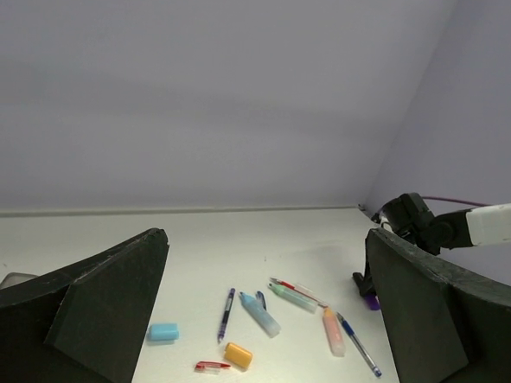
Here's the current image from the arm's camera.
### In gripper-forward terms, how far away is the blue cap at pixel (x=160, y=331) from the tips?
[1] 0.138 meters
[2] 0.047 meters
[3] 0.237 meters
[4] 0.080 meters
4

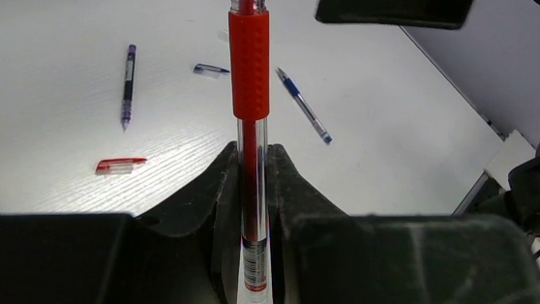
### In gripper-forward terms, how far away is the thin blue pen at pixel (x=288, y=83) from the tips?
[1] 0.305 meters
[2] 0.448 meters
1

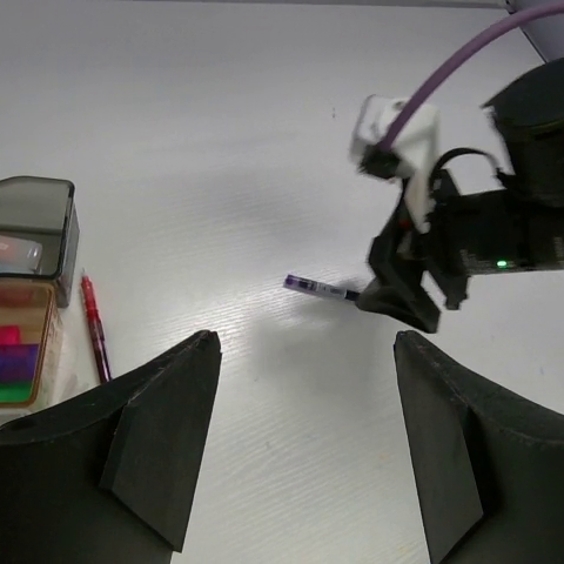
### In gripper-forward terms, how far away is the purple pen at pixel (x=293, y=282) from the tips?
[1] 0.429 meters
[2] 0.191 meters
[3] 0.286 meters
2

